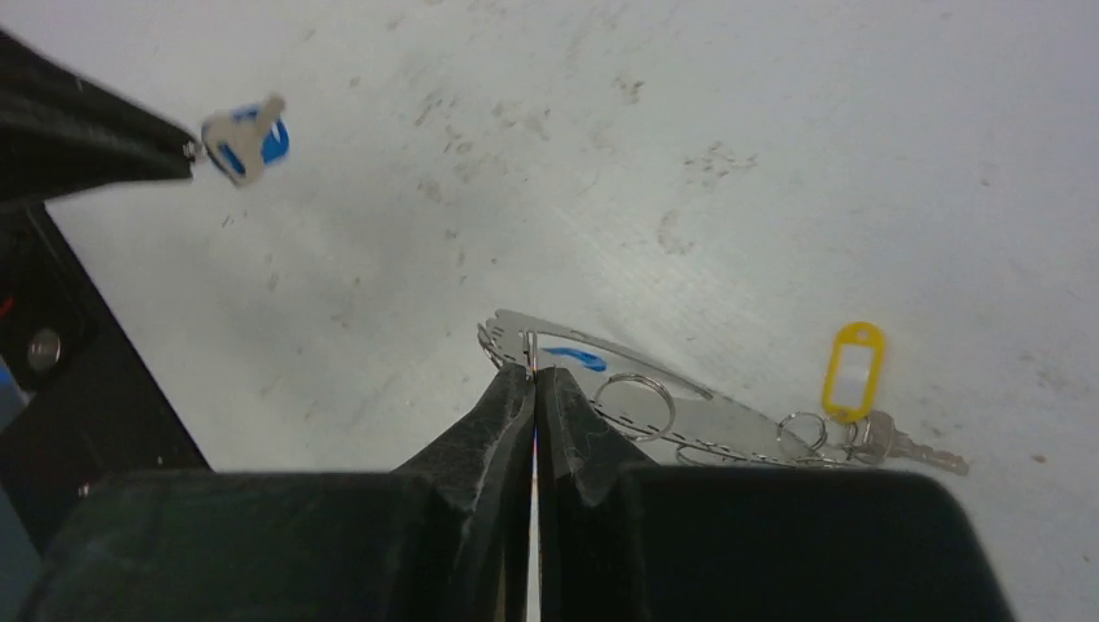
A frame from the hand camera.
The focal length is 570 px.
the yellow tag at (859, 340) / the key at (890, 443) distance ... 2 in
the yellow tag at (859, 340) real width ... 1 in
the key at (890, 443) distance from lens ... 10 in
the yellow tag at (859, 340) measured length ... 2 in
